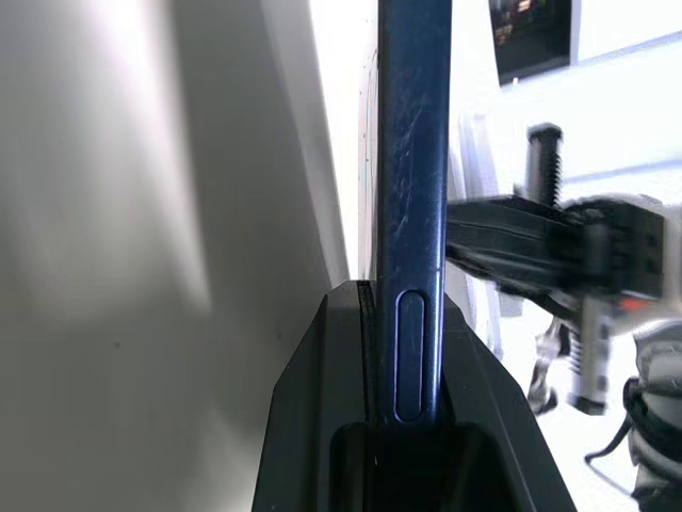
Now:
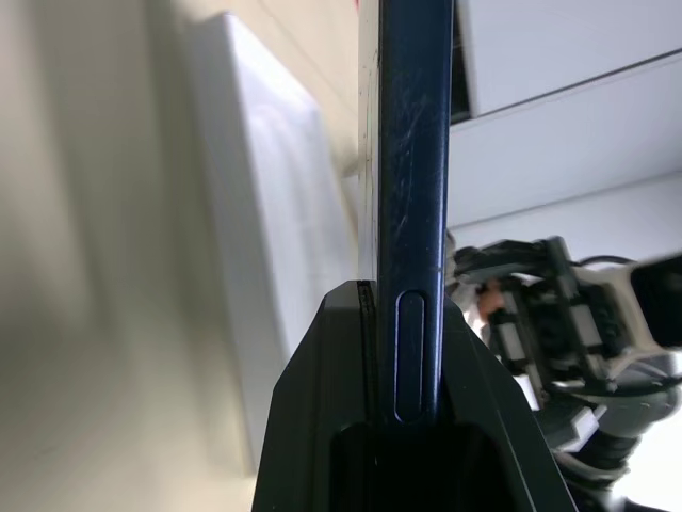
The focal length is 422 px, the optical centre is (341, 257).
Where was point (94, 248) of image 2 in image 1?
[279, 172]
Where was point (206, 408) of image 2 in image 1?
hidden
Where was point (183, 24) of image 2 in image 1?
out of view
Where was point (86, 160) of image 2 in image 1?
[273, 87]
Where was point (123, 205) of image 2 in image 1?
[298, 134]
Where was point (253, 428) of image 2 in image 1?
hidden
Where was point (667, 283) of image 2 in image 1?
out of view
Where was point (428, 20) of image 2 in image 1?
on the gripper
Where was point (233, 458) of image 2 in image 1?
hidden
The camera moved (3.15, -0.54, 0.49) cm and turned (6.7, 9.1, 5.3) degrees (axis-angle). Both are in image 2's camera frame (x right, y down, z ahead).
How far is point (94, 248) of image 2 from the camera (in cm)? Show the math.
Match in image 1: (279, 172)
Lens distortion: small
With the camera's turn undone = (279, 172) rotated by (-6.7, -9.1, -5.3) degrees = (204, 230)
Disparity in x = 204 - 94 = 110 px
Pixels from centre = 204 - 341 = -137 px
Depth = (focal length · move right - pixels from centre · move ahead) / disparity = (422 · 3.15 - (-137) · 0.49) / 110 = (1329.3 - (-67.13)) / 110 = 1396.43 / 110 = 12.7 cm
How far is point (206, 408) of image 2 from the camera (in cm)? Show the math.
Match in image 1: hidden, so can't triangulate
Depth by eye ≈ 15.1 cm
